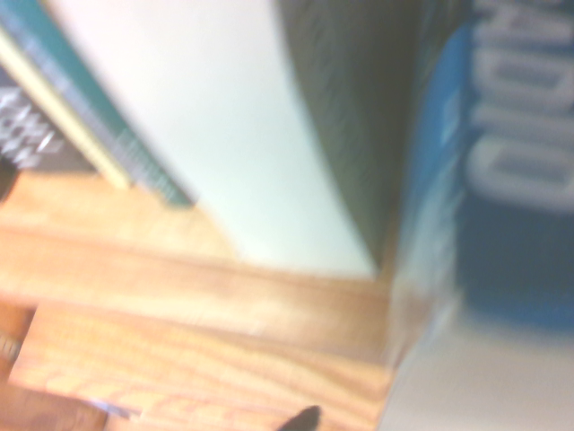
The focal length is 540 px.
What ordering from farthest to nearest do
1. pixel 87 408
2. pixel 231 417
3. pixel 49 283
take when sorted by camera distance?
pixel 87 408, pixel 231 417, pixel 49 283

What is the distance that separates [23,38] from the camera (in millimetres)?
113

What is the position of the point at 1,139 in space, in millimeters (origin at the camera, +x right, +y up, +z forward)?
(-81, 20, 155)

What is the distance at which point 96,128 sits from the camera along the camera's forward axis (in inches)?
5.58

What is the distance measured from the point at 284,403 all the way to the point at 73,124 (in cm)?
38.4

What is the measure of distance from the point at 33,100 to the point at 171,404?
0.383 meters

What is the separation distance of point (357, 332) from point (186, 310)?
0.050m

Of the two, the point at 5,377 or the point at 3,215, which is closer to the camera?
the point at 3,215

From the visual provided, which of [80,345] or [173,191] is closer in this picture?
[173,191]

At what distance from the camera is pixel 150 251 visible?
6.53 inches

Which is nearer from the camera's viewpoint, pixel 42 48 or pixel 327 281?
pixel 42 48

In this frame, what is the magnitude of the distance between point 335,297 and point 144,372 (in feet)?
1.182

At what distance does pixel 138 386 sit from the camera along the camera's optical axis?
46.9 cm

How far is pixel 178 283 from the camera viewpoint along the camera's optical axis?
162 millimetres

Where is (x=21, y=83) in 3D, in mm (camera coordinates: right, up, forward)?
(-63, 30, 131)

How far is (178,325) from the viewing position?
16.1cm

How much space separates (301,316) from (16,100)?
9.6 centimetres

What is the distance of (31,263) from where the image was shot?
16.3cm

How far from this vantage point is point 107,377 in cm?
47.1

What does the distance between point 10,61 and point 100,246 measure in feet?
0.204

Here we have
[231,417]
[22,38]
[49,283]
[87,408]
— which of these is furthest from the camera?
[87,408]

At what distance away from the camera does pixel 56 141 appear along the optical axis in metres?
0.154

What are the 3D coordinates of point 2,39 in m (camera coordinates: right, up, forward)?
(-0.060, 0.036, 0.116)
